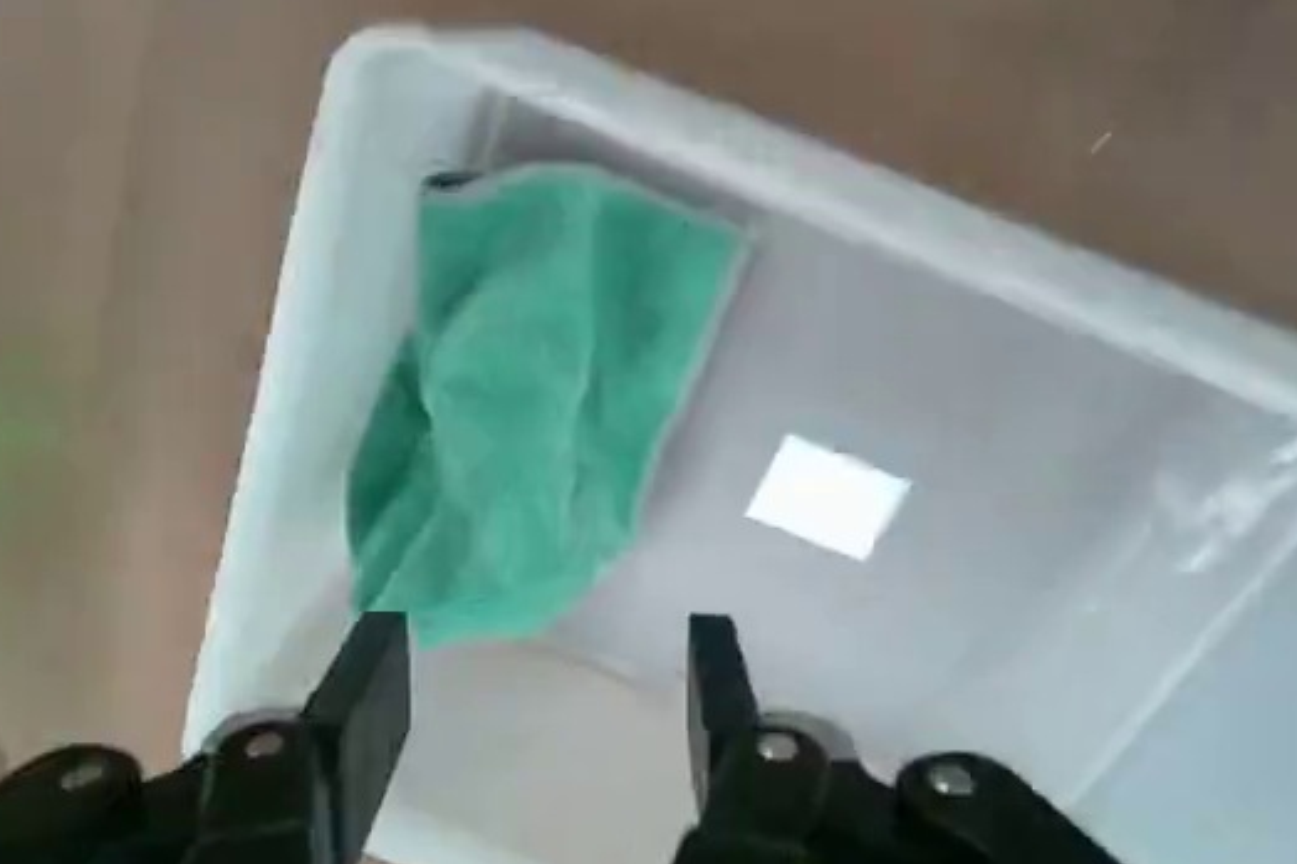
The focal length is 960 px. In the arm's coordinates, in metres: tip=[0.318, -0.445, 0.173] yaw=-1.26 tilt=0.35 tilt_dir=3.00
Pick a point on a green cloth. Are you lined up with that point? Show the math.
Green cloth: at (577, 290)
Going straight down, the gripper lands at: (663, 291)
Gap right in the picture ≈ -0.024 m
Gap up in the picture ≈ 0.004 m
Picture right, in the arm's axes = (cos(yaw), sin(yaw)) = (cos(-1.26), sin(-1.26)) = (0.306, -0.952)
Picture up, in the arm's axes = (-sin(yaw), cos(yaw)) = (0.952, 0.306)
Move = gap right × picture right + gap up × picture up = -0.024 × (0.306, -0.952) + 0.004 × (0.952, 0.306) = (-0.004, 0.024) m
Target = tip + move = (0.318, -0.445) + (-0.004, 0.024) = (0.314, -0.421) m
Distance to move = √((-0.004)² + 0.024²) = 0.024 m
Lined up (within 0.02 m)? 0.024 ≥ 0.02, so no
